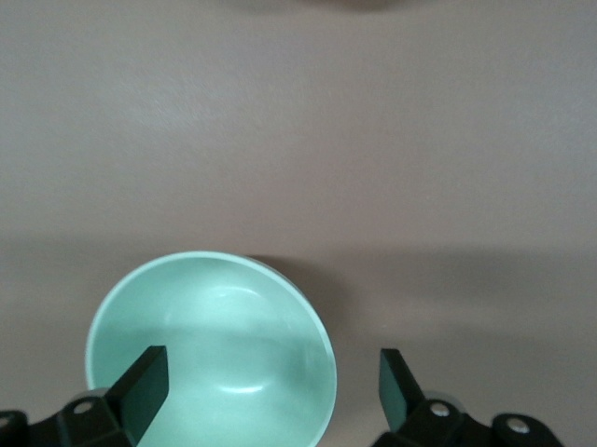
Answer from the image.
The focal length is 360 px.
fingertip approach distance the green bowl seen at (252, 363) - 7.3 cm
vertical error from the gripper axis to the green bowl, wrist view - 4.2 cm down
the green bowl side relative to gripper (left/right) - left
